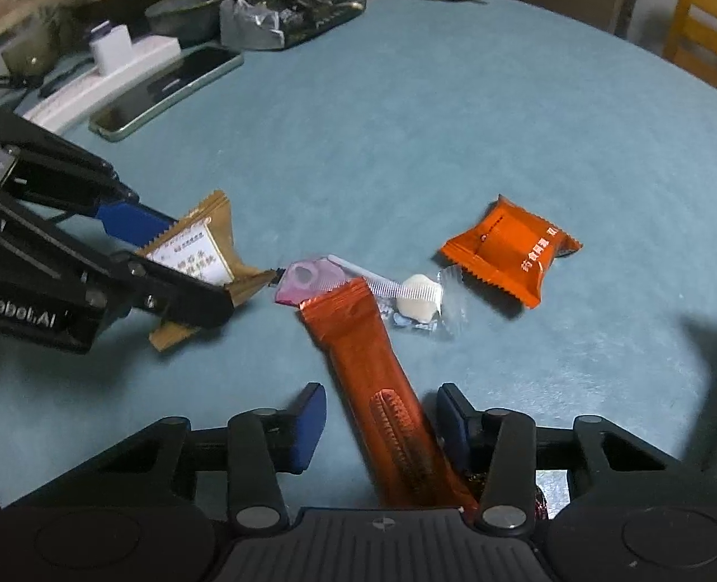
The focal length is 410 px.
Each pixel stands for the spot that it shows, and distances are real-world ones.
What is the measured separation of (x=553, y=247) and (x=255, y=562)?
19.1cm

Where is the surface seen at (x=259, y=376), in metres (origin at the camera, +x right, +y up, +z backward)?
(-0.045, -0.039, -0.183)

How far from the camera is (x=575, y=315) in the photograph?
19.1 cm

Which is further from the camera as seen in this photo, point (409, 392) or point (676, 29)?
point (676, 29)

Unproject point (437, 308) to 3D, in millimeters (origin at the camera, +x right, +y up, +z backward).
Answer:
(36, -8, -188)

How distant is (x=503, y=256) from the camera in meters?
0.192

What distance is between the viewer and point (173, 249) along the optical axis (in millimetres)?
165

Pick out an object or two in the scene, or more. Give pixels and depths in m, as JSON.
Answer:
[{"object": "long orange bar", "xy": [374, 380], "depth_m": 0.152}]

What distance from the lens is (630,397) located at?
16.3cm

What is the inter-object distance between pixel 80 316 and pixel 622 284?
248mm

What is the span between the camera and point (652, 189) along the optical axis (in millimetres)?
246

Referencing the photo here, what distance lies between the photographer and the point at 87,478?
2.25 inches

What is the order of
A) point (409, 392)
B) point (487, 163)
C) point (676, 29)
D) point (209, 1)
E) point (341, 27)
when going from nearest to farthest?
point (409, 392) < point (487, 163) < point (209, 1) < point (341, 27) < point (676, 29)

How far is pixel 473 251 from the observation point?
7.97 inches

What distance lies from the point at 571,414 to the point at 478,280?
0.082m

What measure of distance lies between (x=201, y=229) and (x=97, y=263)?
0.065 meters

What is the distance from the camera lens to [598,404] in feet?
0.535
